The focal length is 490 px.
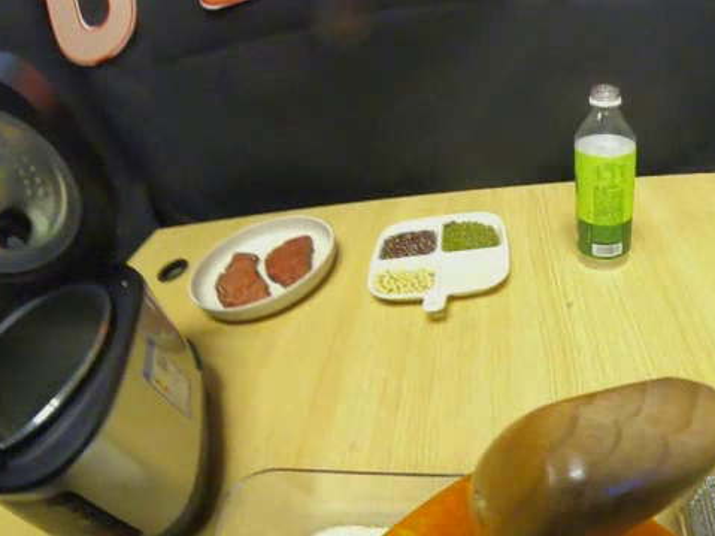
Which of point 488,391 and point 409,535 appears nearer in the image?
point 409,535

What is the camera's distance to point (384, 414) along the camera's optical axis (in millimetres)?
387

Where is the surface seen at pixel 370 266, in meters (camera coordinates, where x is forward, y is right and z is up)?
(0.553, 0.015, 0.002)

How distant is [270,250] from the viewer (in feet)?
2.175

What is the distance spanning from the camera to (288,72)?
0.641 metres

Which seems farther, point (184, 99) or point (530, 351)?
point (184, 99)

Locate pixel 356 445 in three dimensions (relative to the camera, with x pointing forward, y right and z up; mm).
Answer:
(368, -10, -162)

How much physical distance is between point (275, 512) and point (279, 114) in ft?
1.970

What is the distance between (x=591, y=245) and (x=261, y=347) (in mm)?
372

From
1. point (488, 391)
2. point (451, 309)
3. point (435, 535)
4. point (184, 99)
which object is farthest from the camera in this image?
point (184, 99)

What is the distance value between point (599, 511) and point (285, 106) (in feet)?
2.330

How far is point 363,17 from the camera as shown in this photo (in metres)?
0.564

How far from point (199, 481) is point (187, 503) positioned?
0.091 ft

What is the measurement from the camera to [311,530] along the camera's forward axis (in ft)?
0.983

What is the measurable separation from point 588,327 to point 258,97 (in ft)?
1.913

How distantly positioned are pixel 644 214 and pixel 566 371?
0.946ft

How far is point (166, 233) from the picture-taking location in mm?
888

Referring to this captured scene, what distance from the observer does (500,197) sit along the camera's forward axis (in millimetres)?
634

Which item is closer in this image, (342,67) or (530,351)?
(530,351)

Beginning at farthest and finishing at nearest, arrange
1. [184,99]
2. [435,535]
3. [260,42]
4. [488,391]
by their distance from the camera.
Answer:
[184,99], [260,42], [488,391], [435,535]

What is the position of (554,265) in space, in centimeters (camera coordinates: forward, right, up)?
(47.8, 20.9, 0.3)

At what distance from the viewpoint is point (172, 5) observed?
59.4cm

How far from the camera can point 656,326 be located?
361 mm
